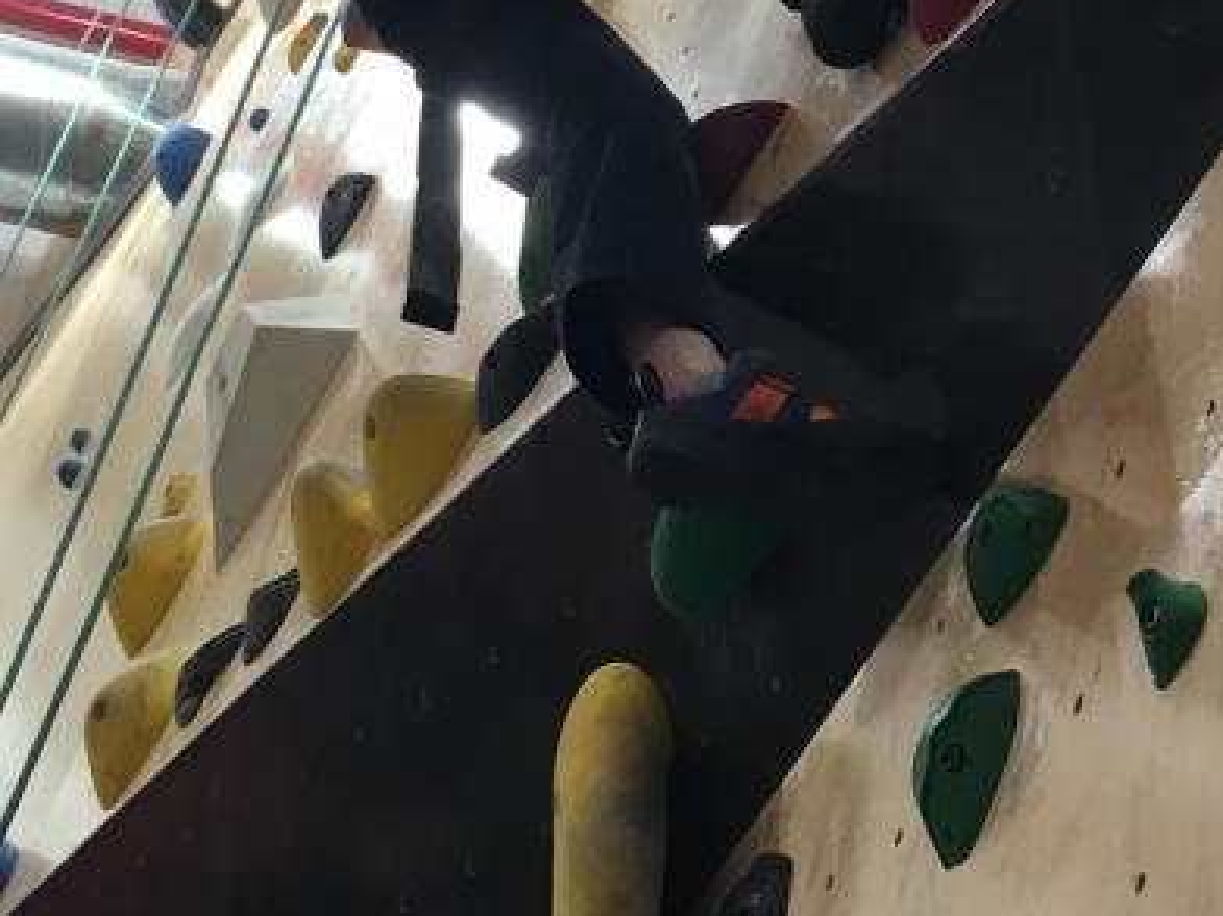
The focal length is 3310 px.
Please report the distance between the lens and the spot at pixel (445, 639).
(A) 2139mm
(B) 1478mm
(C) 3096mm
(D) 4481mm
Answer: (C)
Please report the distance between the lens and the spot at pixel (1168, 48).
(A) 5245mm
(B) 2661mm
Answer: (B)
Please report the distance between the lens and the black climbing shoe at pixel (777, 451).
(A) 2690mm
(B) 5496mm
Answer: (A)
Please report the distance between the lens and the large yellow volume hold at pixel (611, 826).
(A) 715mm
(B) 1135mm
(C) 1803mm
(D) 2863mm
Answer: (D)
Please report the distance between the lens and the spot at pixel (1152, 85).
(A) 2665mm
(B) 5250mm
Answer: (A)
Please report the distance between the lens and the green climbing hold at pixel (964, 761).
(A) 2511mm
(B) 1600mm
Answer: (A)
